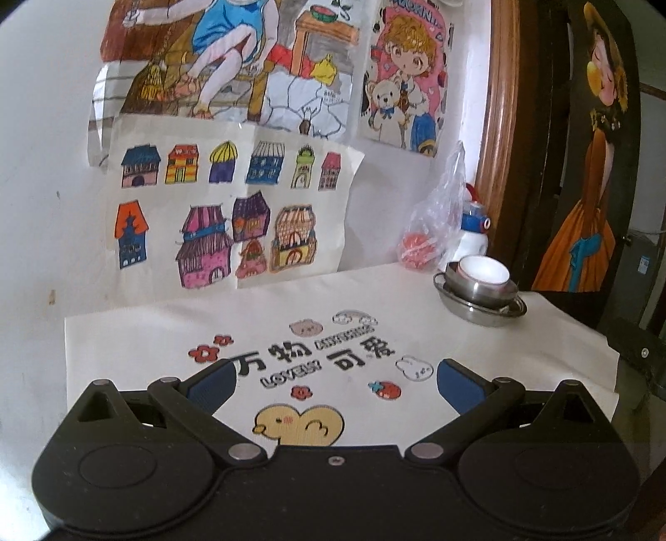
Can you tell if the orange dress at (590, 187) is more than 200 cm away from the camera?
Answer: No
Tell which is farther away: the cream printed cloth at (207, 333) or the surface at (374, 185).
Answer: The surface at (374, 185)
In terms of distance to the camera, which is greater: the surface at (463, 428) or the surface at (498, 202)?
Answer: The surface at (498, 202)
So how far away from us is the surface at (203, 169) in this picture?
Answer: 34.5 cm
